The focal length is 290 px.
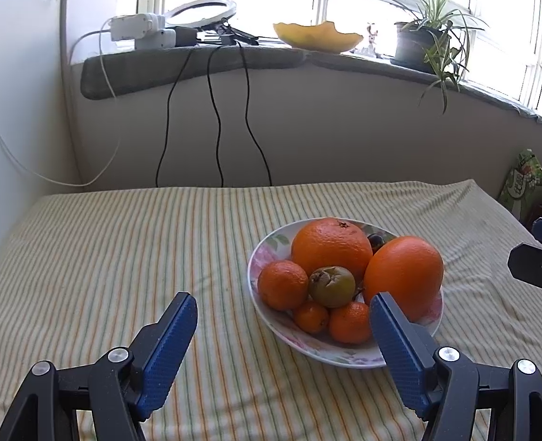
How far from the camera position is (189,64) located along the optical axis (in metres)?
0.438

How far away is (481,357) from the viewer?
19.5 cm

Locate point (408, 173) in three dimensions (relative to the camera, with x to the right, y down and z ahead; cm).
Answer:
(33.3, -11.3, 64.2)

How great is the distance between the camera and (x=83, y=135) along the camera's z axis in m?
0.476

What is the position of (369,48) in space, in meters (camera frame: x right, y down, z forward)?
(0.414, -0.737, 1.036)

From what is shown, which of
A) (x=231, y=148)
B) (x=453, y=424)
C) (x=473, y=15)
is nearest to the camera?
(x=453, y=424)

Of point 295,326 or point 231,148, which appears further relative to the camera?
point 231,148

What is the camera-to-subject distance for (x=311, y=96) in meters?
0.508

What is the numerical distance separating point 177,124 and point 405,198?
0.411 m

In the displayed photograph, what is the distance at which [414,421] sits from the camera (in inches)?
6.16

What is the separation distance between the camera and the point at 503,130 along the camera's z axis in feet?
1.981

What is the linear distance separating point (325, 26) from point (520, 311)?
1.751ft

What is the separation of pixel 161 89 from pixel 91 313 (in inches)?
15.46

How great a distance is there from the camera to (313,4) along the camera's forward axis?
1025 millimetres

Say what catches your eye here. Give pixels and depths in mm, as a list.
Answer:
- striped cloth (124, 246): 300 mm
- potted plant (426, 33): 436 mm
- greenish fruit (332, 286): 200 mm
- flowered white bowl (339, 353): 188 mm
- yellow bowl (318, 35): 452 mm

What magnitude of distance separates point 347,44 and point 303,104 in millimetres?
155

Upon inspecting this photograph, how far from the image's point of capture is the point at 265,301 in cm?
20.8

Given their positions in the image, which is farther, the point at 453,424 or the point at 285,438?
the point at 285,438
